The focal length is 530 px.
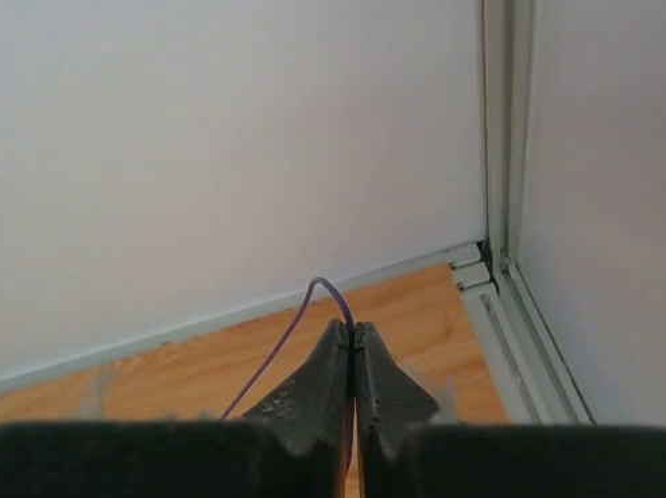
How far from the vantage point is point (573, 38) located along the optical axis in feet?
1.080

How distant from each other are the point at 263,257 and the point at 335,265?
3.28 inches

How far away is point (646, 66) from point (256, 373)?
446mm

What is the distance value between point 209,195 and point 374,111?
0.555ft

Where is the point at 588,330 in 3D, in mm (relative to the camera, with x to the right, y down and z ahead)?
(225, 72, 448)

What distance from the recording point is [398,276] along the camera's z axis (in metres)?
0.590

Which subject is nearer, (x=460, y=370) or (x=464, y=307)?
(x=460, y=370)

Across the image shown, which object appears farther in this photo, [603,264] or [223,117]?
[223,117]

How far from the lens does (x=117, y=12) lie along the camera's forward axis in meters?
0.359

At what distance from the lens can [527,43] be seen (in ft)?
1.269

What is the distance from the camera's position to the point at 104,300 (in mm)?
577

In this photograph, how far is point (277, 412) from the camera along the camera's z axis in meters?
0.083

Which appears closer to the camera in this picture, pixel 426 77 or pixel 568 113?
pixel 568 113

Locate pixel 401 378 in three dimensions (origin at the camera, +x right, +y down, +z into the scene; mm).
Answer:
(13, 25, 99)

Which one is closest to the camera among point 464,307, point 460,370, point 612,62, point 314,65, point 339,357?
point 339,357

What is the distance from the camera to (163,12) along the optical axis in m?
0.363

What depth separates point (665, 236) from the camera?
0.947 feet

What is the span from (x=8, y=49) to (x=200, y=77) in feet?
0.411

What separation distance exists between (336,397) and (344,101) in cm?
38.0

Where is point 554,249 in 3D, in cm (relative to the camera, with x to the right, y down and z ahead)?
(20.5, 0.1, 47.5)

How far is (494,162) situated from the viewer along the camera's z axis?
1.609ft

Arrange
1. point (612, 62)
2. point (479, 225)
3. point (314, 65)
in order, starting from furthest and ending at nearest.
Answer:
point (479, 225) > point (314, 65) > point (612, 62)

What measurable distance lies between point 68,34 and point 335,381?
1.194 feet
